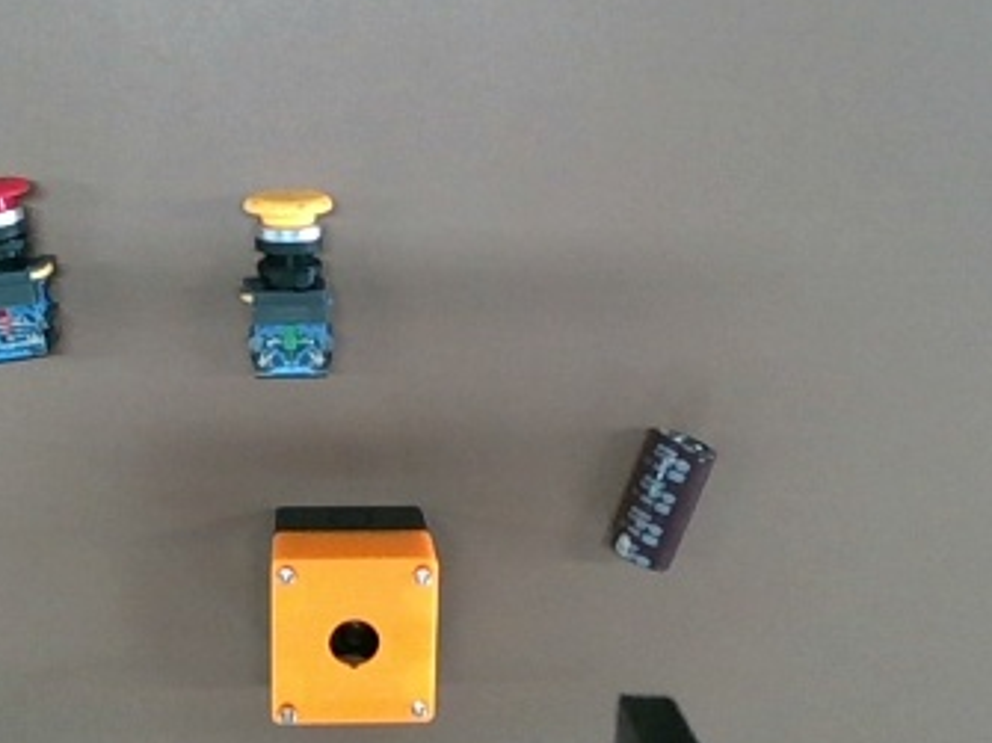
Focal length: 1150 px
3 cm: is the orange box wider than that?
[A] No
[B] Yes
Answer:
[B] Yes
how far away is the orange box from the camera in this shot
[A] 22.7 cm
[B] 49.2 cm
Answer:
[B] 49.2 cm
